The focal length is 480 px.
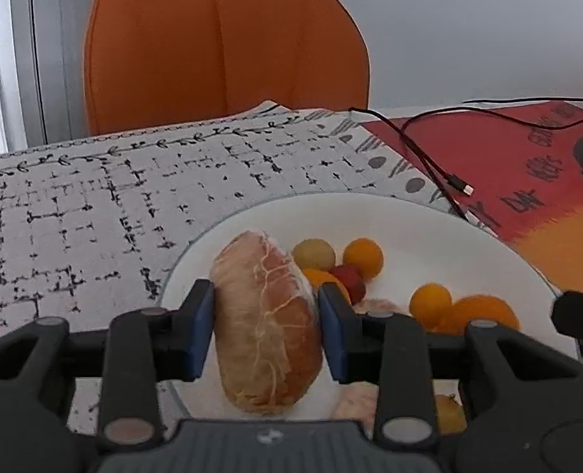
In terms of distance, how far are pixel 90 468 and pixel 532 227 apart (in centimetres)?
39.7

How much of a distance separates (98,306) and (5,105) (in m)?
1.491

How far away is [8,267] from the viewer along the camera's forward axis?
0.262 metres

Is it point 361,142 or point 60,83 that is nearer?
point 361,142

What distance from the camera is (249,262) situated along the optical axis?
0.139 meters

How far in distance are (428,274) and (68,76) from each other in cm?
152.5

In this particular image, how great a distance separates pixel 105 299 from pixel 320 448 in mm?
221

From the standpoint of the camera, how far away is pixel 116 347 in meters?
0.085

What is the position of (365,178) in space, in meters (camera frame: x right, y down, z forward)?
(0.062, -0.048, 0.395)

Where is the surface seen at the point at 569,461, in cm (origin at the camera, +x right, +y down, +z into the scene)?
(3.8, 3.2, 5.2)

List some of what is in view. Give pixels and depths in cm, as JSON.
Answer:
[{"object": "white ceramic plate", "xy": [484, 245], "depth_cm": 27.6}, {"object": "peeled pink pomelo segment", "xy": [267, 322], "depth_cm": 12.6}, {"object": "small oranges", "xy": [431, 301], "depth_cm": 24.7}]

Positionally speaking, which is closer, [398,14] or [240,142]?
[240,142]

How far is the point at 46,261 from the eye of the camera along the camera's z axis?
0.894ft

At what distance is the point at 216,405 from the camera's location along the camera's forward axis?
0.178 meters

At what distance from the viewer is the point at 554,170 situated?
469 millimetres

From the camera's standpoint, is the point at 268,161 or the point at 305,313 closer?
the point at 305,313

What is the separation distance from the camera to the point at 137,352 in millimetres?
84

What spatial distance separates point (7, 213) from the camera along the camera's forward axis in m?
0.303
